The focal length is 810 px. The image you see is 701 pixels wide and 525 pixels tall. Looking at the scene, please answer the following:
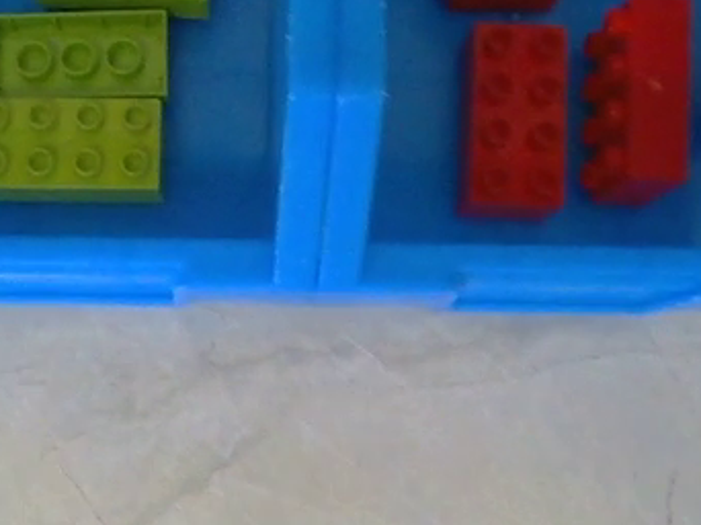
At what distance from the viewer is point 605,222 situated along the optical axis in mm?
303

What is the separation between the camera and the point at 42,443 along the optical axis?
0.884 ft

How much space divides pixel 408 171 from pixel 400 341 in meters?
0.061

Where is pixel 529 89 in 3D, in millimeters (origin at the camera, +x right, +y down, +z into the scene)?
(60, -58, 290)

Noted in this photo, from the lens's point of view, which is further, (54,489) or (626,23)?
(626,23)

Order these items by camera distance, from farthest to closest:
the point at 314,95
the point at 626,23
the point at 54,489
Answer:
the point at 626,23 > the point at 54,489 > the point at 314,95

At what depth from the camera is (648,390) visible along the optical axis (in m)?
0.299

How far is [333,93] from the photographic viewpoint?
188 millimetres

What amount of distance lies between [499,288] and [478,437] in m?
0.068

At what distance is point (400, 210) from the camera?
0.296 metres

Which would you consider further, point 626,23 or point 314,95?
point 626,23

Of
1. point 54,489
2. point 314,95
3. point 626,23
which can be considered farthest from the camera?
point 626,23

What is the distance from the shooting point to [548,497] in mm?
287

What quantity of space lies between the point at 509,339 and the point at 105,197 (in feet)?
0.499

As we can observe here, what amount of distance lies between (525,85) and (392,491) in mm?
147

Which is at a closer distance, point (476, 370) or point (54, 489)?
point (54, 489)

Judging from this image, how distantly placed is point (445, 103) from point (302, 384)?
0.115m

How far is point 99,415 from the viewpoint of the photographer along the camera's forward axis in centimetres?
27.4

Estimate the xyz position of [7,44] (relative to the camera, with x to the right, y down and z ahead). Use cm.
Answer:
(-12.2, -7.8, 28.4)

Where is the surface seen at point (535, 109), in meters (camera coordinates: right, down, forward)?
(0.062, -0.051, 0.290)

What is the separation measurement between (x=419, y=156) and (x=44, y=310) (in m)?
0.146

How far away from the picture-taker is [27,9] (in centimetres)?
29.8

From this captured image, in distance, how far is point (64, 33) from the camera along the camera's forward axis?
286 mm
